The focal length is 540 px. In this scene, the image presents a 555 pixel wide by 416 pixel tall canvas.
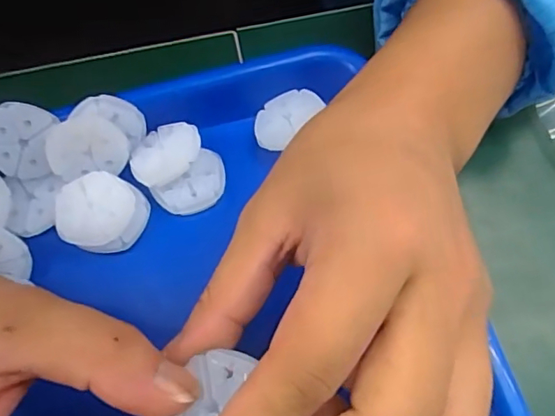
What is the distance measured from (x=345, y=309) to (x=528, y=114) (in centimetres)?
20.3

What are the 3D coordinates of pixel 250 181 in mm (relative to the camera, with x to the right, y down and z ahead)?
(-14, -14, 287)

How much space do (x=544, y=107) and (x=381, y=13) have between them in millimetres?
99

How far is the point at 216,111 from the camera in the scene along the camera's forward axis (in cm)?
29.3

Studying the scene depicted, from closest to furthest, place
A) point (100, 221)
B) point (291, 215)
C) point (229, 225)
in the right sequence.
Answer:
point (291, 215) < point (100, 221) < point (229, 225)

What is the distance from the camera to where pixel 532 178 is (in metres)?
0.28

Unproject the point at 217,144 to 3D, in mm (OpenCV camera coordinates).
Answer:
(-32, -34, 290)

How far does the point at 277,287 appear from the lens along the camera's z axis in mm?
189

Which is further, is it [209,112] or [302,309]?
[209,112]

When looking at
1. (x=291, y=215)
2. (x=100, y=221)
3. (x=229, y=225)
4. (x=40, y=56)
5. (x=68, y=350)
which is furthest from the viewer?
(x=40, y=56)

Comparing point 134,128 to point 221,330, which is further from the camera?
point 134,128

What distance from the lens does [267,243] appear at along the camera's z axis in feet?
0.60

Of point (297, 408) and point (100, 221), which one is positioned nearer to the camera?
point (297, 408)

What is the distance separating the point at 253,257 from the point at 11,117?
0.16 meters

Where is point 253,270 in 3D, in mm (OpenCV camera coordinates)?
(-8, 21, 182)

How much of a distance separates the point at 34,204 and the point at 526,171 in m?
0.26

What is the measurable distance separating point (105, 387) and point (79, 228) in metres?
0.12

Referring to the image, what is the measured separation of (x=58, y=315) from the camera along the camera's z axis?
162 millimetres

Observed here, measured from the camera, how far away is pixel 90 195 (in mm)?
263

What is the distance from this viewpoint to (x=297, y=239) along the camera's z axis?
178mm

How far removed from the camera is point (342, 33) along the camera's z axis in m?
0.30

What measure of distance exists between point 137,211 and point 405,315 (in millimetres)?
159

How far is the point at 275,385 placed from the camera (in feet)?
0.45
